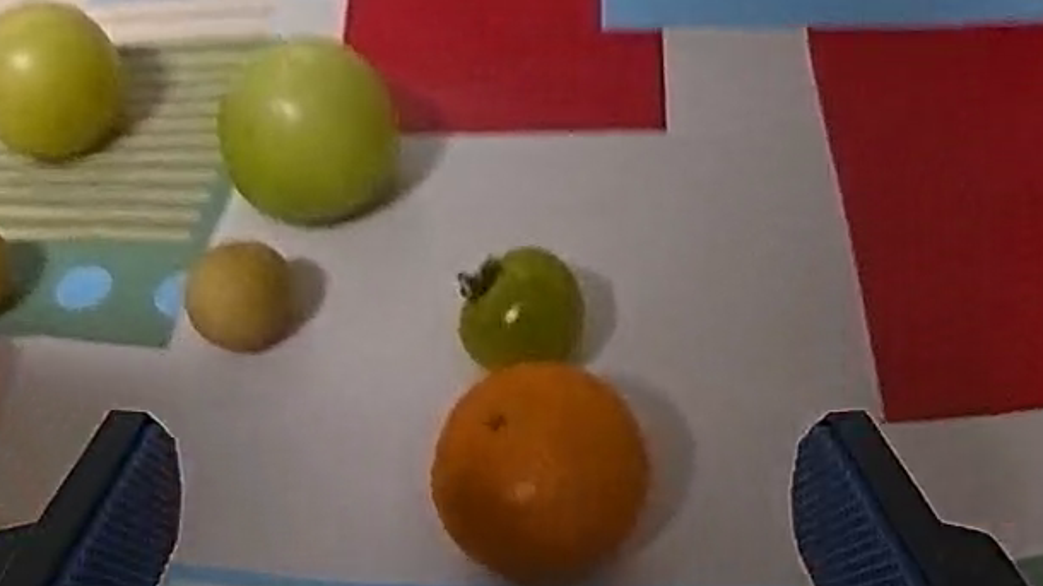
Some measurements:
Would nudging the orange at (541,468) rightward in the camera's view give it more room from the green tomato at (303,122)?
yes
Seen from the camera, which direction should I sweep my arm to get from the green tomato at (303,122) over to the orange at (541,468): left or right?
right
